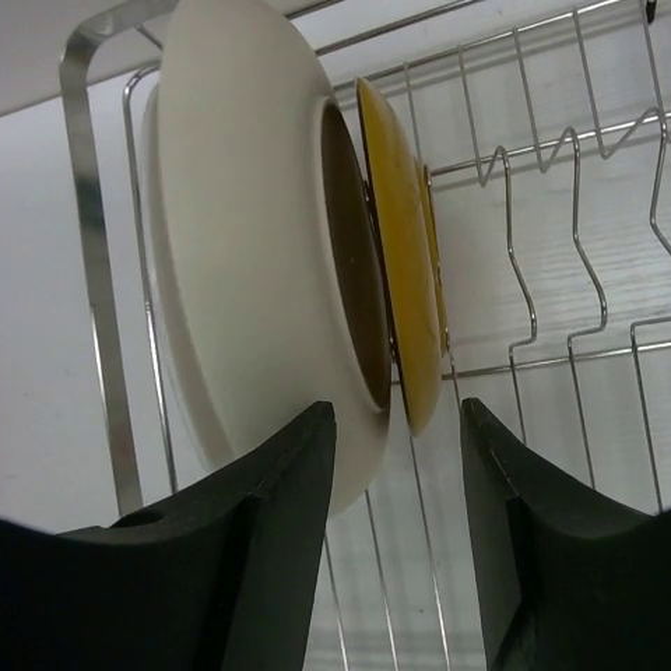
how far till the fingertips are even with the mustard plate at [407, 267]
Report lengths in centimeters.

Estimated 4.8 cm.

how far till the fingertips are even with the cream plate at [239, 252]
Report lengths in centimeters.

Estimated 2.1 cm.

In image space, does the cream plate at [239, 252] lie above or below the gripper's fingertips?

In the frame, the cream plate at [239, 252] is above the gripper's fingertips.

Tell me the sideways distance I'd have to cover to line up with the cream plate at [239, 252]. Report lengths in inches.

It comes to 1.5 in left.

